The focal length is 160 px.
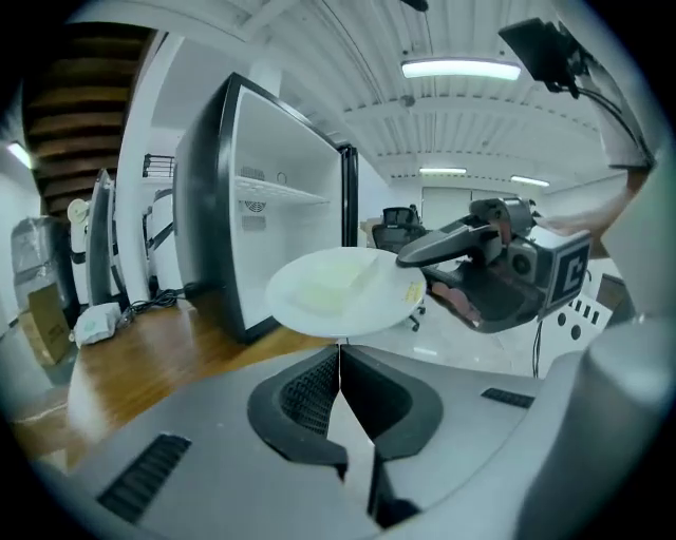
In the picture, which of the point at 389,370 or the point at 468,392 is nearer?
the point at 468,392

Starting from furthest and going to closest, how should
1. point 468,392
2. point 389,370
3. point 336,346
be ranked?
point 336,346, point 389,370, point 468,392

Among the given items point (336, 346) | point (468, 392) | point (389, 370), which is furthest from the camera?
point (336, 346)

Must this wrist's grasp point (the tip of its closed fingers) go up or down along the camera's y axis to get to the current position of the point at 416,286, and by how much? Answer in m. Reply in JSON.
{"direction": "up", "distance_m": 0.040}

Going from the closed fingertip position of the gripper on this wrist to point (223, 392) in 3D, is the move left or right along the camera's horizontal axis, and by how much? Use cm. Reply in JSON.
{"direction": "left", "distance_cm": 5.2}

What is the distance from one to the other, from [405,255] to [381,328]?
85mm

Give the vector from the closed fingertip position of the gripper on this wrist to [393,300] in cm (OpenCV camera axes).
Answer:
(3.3, -3.0, 0.7)

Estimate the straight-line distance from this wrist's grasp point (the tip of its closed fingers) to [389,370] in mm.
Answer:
46

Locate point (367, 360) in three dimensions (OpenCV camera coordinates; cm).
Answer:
(1.5, 4.9, 7.8)

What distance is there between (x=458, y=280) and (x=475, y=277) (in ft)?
0.069

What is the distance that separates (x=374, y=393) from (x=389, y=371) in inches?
0.68

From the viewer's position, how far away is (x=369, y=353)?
0.087 m

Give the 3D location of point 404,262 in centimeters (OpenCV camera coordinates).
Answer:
(6.3, -0.7, 15.0)

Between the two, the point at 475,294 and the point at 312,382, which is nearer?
the point at 312,382

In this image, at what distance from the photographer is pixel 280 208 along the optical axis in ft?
1.891

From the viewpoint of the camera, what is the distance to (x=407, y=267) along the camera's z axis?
0.493ft

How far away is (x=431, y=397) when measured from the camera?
0.146 feet

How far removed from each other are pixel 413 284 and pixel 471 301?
0.064 metres

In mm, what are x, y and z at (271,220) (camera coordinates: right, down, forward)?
(-253, -183, 557)

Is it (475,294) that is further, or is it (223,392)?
(475,294)

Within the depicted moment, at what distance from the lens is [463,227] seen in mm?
127

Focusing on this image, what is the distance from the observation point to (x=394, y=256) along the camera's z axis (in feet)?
0.566

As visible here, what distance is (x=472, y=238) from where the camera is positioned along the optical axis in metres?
0.123

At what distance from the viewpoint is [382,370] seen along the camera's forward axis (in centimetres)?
6.7

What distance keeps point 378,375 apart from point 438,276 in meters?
0.121

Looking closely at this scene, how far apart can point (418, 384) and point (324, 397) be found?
2.40 inches

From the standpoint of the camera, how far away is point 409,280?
0.433 feet
